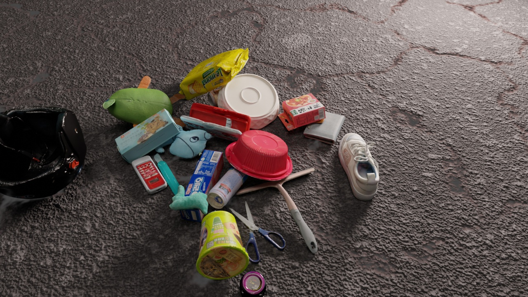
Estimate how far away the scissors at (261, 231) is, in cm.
90.9
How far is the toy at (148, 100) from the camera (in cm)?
118.0
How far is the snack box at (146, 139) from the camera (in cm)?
109.3
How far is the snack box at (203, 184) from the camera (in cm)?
99.1
